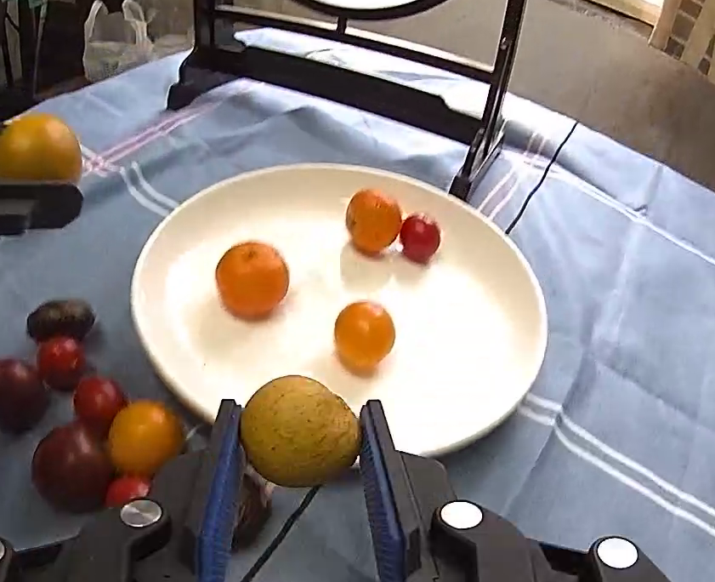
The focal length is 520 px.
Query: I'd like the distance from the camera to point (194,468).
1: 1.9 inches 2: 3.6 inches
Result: 2
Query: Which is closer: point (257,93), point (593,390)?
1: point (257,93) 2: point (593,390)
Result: 2
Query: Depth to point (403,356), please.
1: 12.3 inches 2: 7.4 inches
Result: 1
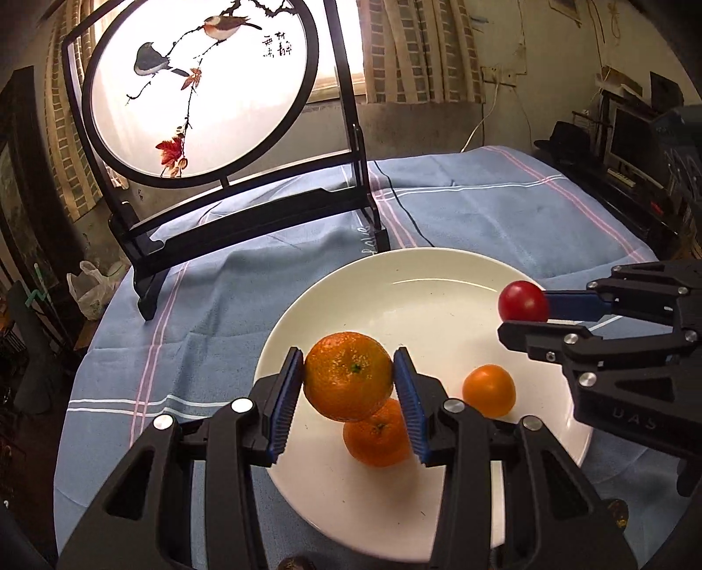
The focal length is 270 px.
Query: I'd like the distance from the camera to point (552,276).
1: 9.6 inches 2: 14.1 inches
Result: 1
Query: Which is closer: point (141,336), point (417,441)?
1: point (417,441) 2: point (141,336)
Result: 1
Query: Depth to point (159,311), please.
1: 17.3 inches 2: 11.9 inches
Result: 2
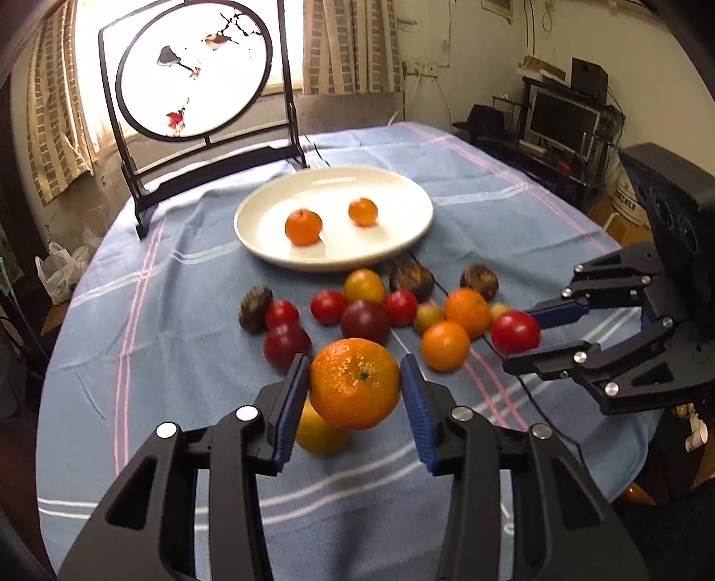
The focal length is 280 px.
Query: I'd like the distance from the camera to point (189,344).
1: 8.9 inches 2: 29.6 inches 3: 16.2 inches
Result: 1
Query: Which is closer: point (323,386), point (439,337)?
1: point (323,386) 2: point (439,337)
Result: 1
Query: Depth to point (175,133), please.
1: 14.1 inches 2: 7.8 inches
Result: 1
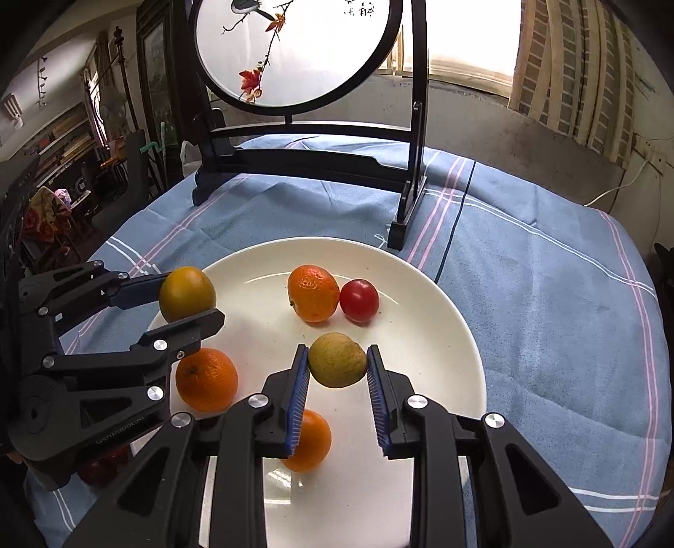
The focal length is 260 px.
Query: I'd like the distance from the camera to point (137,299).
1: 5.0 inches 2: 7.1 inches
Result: 1
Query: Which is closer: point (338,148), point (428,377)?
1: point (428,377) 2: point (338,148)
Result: 1
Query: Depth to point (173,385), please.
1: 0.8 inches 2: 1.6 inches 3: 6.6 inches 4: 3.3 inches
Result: 3
